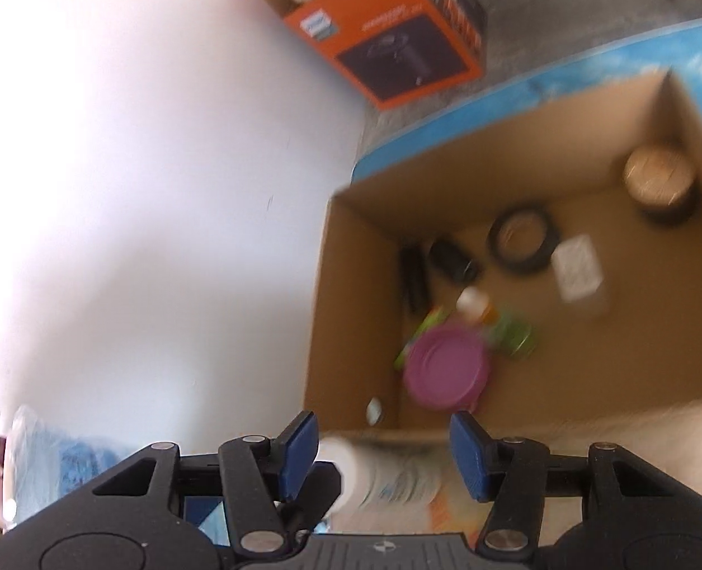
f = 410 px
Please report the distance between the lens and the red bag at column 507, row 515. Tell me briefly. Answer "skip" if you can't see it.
skip
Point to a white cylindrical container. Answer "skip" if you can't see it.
column 382, row 476
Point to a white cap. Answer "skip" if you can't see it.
column 473, row 302
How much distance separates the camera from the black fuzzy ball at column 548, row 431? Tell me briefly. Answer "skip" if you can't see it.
skip
